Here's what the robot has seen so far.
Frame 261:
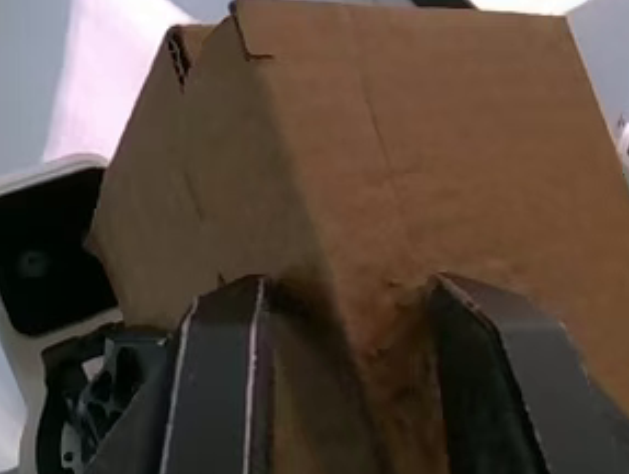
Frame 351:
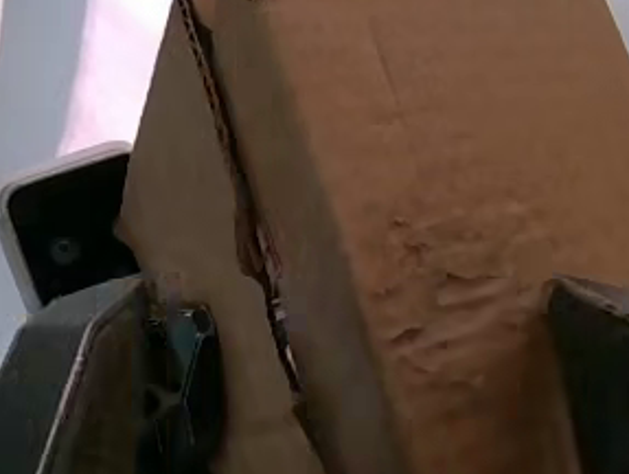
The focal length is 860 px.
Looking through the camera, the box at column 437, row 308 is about 9.6cm away.
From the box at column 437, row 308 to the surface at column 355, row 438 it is 1.8cm.
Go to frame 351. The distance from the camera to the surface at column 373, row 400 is 9.4cm.
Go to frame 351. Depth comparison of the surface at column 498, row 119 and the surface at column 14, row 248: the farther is the surface at column 14, row 248.
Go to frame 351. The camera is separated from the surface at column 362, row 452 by 9.9cm.
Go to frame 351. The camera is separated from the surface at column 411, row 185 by 9.6cm.
